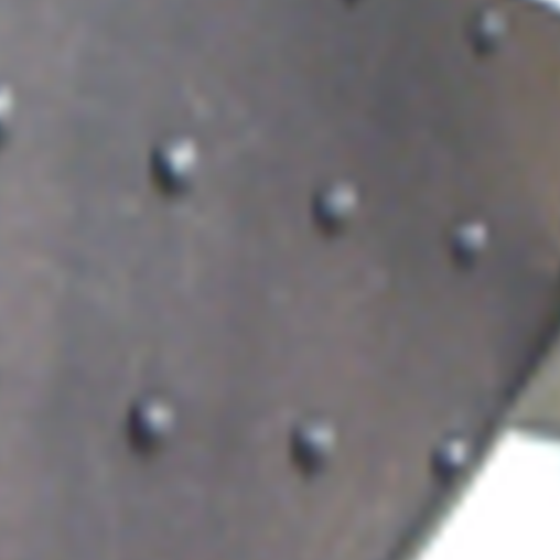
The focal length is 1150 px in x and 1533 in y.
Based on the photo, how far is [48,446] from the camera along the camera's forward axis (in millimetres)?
136

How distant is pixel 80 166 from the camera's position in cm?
13.7

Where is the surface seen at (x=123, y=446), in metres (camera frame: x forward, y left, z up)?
(0.141, 0.019, -0.016)

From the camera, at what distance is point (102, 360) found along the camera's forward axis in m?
0.139

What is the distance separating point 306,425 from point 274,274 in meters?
0.017

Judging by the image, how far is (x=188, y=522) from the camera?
0.478 feet

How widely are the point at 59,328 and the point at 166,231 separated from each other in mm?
17

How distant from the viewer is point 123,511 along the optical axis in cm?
14.1

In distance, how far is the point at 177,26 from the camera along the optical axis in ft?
0.473

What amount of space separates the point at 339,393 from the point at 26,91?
0.054m

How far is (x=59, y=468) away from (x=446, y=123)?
6.9 centimetres

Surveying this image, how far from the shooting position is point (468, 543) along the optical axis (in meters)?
0.167

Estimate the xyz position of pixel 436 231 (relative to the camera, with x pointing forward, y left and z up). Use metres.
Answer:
(0.167, -0.023, 0.005)

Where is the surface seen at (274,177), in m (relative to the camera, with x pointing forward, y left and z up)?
(0.152, 0.001, 0.010)

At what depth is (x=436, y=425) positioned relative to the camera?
0.167 metres

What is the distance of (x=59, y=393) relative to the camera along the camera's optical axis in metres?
0.136

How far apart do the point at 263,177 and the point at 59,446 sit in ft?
0.125
